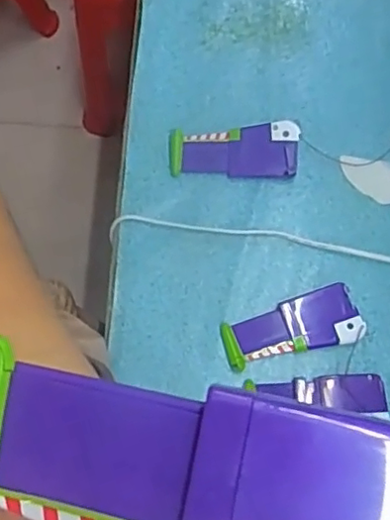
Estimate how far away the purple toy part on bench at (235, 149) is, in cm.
57.2
